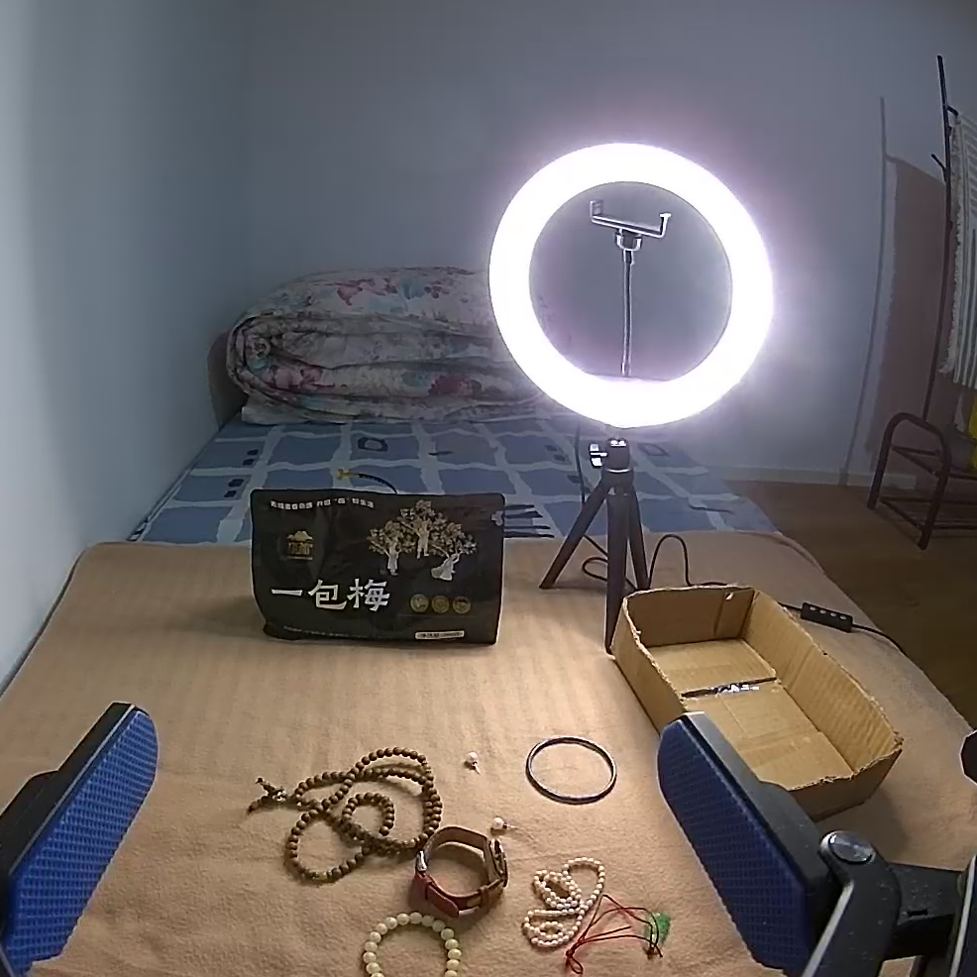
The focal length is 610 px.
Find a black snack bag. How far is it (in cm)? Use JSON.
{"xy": [340, 565], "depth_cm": 56.7}
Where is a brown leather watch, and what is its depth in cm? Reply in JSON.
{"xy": [456, 905], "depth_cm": 31.8}
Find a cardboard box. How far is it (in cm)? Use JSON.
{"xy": [725, 655], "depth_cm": 54.0}
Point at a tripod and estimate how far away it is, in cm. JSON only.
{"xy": [615, 489], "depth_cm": 56.9}
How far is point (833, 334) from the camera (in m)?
1.682
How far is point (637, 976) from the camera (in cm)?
27.1
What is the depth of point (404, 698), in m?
0.513
